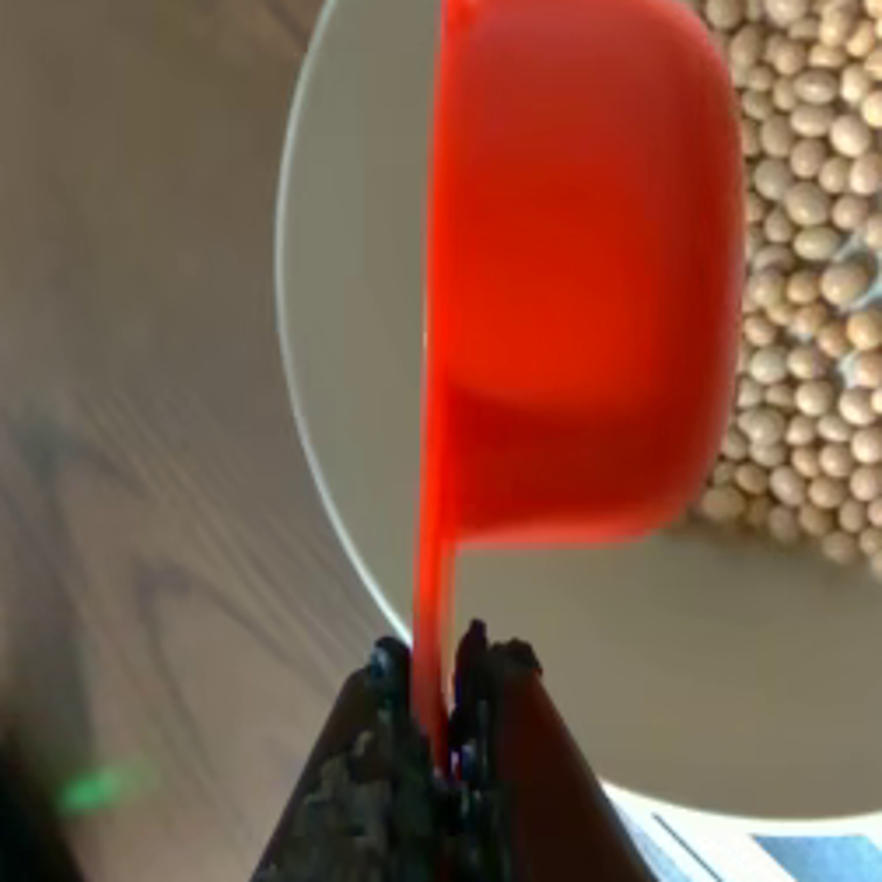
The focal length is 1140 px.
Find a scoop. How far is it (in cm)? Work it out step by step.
Location: (586, 176)
Endpoints: (426, 367), (730, 379)
Apparent size = sqrt((730 - 426)**2 + (379 - 367)**2) = 304 px
True size ~ 2.7 cm
Depth = focal length * true size / apparent size = 1140 * 2.7 / 304 = 10.1 cm
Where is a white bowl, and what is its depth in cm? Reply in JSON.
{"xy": [796, 698], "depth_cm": 19.0}
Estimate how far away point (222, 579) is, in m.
0.420
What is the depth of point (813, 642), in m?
0.203
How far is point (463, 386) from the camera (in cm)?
9.1
